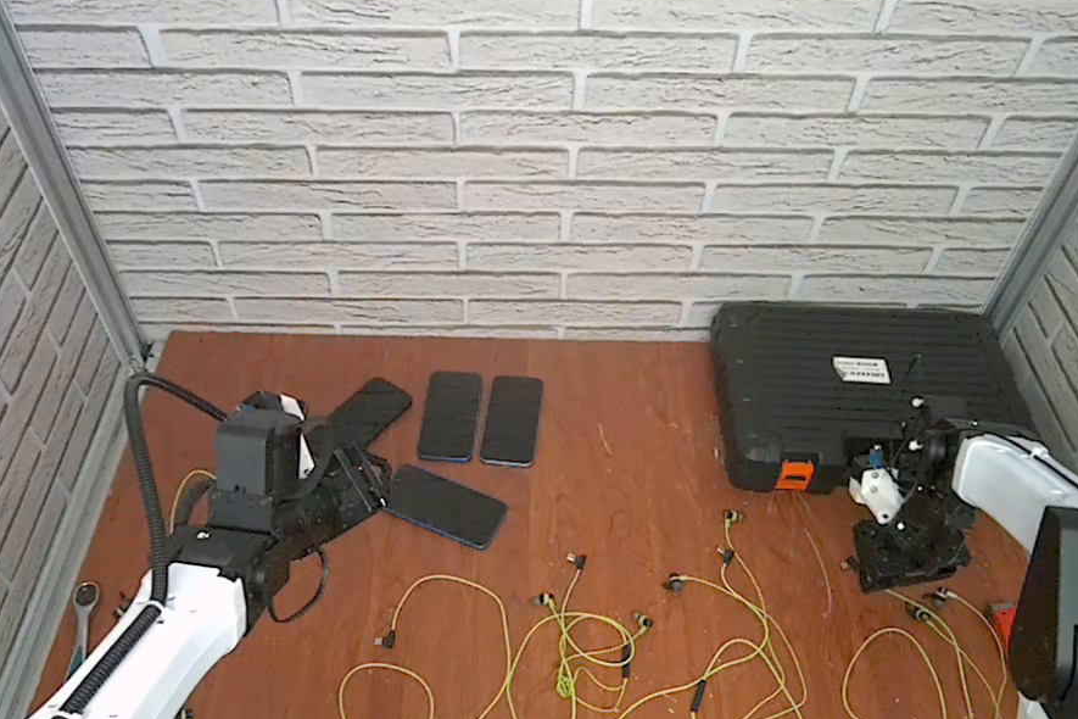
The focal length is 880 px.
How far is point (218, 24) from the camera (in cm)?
91.9
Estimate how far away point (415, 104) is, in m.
0.99
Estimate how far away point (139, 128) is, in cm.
100.9
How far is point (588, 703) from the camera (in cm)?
89.9
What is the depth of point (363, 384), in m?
1.20
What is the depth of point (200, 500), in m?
0.67
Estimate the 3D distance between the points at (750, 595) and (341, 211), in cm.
67.5
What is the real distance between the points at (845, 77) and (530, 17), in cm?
35.2
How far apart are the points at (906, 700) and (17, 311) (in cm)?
105.2
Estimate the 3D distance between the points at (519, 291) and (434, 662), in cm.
52.0
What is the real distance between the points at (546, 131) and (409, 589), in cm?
54.9
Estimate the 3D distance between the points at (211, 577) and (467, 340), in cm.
70.6
